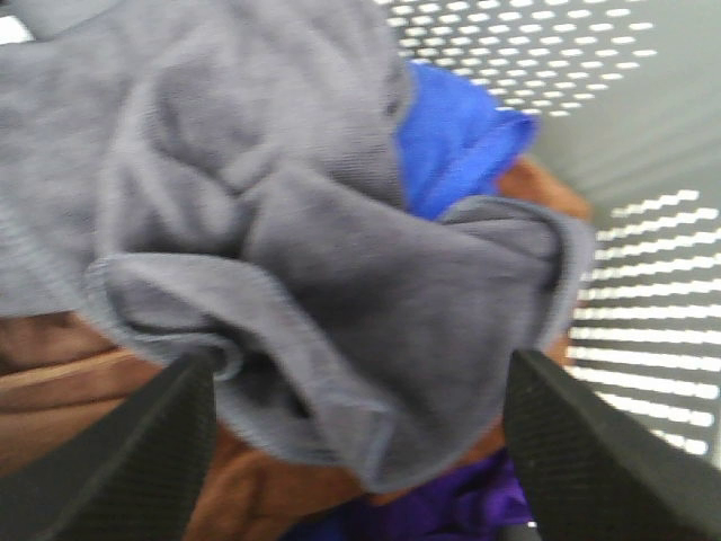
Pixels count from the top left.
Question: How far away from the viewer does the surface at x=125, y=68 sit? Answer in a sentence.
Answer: The depth of the surface at x=125, y=68 is 0.221 m.

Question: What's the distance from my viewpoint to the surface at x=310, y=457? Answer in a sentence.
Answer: From where the picture was taken, the surface at x=310, y=457 is about 0.199 m away.

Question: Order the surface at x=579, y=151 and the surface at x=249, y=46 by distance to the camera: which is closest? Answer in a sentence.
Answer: Weighing the surface at x=579, y=151 against the surface at x=249, y=46 for camera distance, the nearer is the surface at x=249, y=46.

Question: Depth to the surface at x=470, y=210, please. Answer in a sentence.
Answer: The camera sees the surface at x=470, y=210 at a depth of 0.238 m.

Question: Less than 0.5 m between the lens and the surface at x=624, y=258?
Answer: yes

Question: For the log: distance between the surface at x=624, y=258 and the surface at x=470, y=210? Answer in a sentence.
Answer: The vector from the surface at x=624, y=258 to the surface at x=470, y=210 has a length of 0.086 m.

